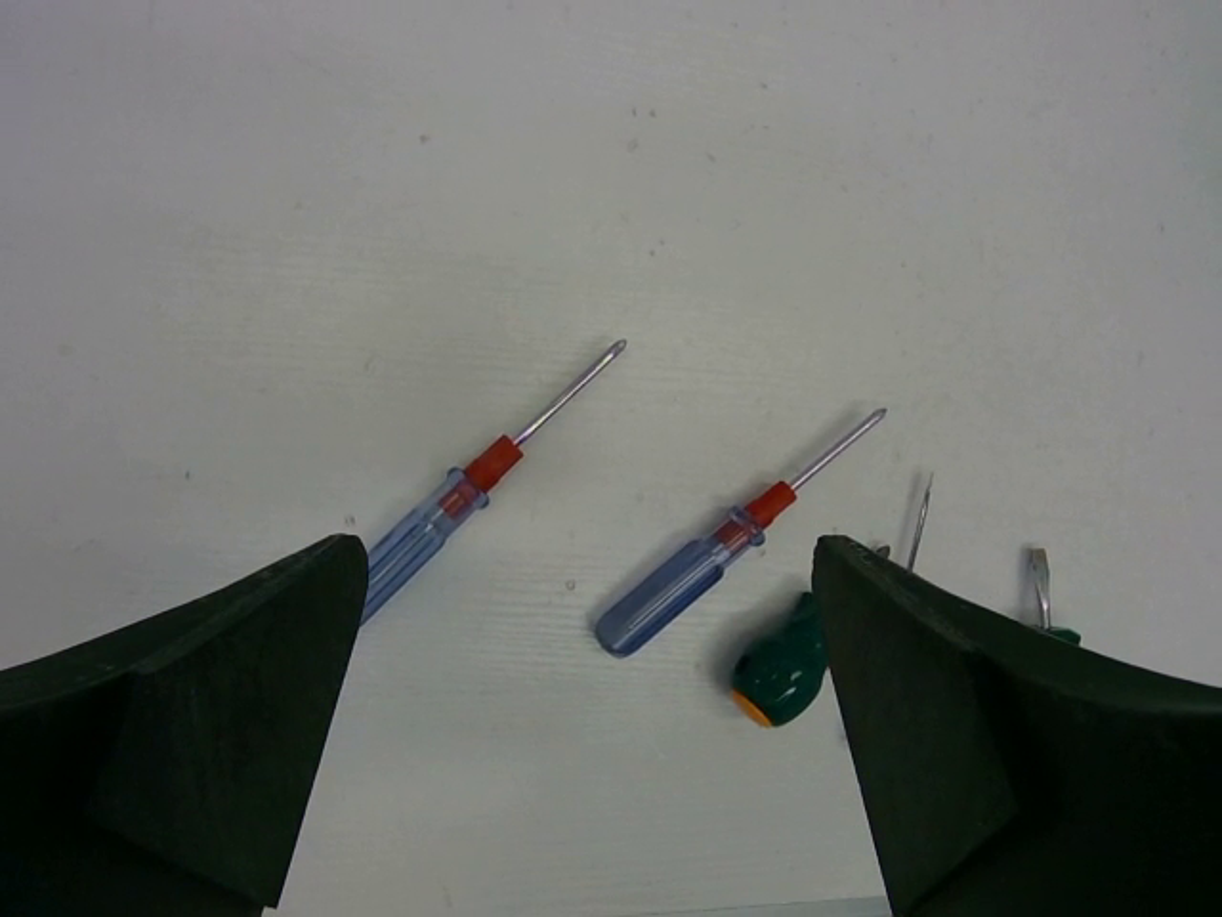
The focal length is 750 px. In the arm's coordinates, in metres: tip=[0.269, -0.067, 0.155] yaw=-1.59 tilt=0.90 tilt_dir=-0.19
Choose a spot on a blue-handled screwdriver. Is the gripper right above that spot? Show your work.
Blue-handled screwdriver: at (697, 564)
Where the gripper would land: (521, 507)
Offset right in the picture ~ 0.070 m
Offset up in the picture ~ -0.024 m
Picture right, in the arm's axes = (cos(yaw), sin(yaw)) = (cos(-1.59), sin(-1.59)) = (-0.019, -1.000)
Picture up, in the arm's axes = (-sin(yaw), cos(yaw)) = (1.000, -0.019)
Move = offset right * picture right + offset up * picture up = 0.070 * (-0.019, -1.000) + (-0.024) * (1.000, -0.019) = (-0.025, -0.070) m
Target = tip + move = (0.269, -0.067) + (-0.025, -0.070) = (0.244, -0.137) m
Length of the move = sqrt((-0.025)**2 + (-0.070)**2) = 0.074 m
Lined up (within 0.02 m)? 0.074 >= 0.02, so no
